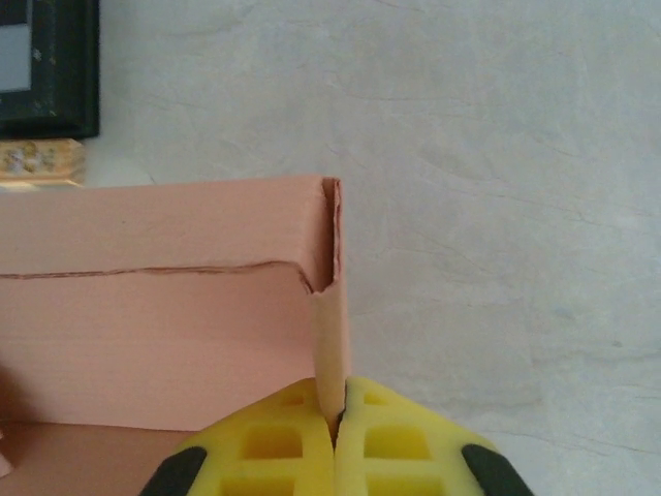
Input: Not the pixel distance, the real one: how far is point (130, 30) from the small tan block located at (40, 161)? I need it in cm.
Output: 11.2 cm.
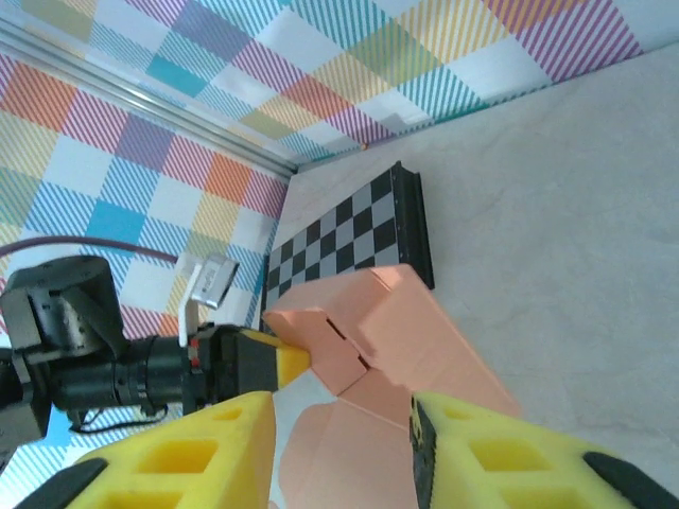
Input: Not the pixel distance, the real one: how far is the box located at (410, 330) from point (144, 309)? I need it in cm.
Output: 72.0 cm.
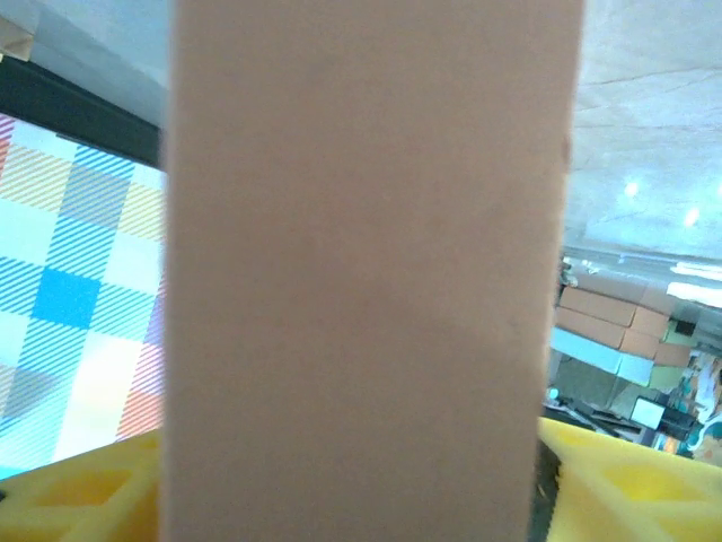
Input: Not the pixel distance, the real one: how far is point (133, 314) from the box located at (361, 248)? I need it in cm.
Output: 80.1 cm.
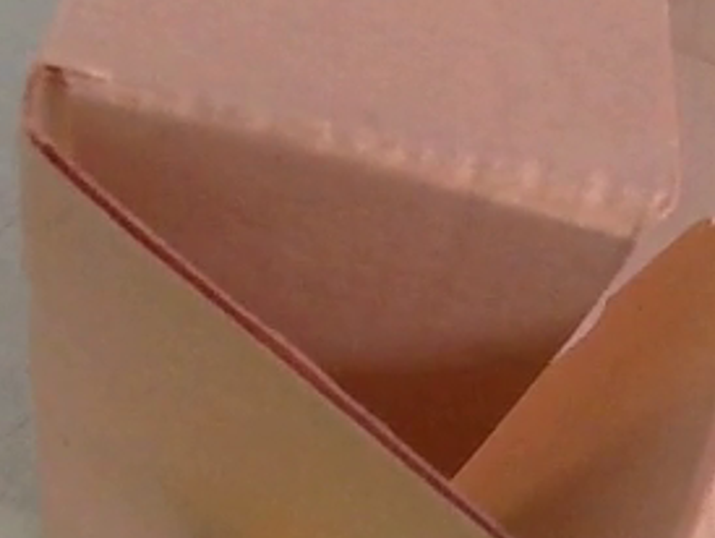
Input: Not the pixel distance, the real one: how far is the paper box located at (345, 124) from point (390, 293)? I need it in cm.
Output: 1.4 cm.
